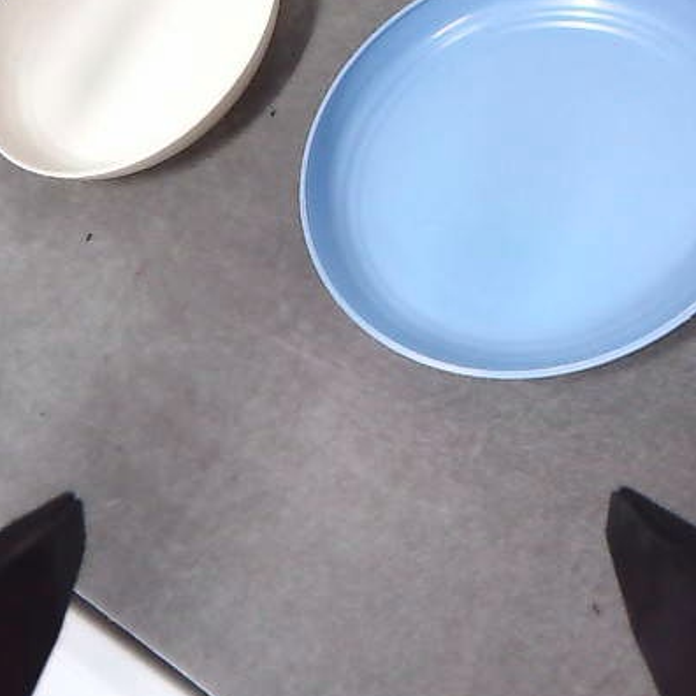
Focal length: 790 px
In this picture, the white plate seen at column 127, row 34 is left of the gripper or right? left
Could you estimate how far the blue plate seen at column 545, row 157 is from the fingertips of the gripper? 26.8 cm
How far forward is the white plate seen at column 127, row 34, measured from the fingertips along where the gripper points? 39.8 cm
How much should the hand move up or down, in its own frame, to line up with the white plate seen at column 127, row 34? 6.3 cm up
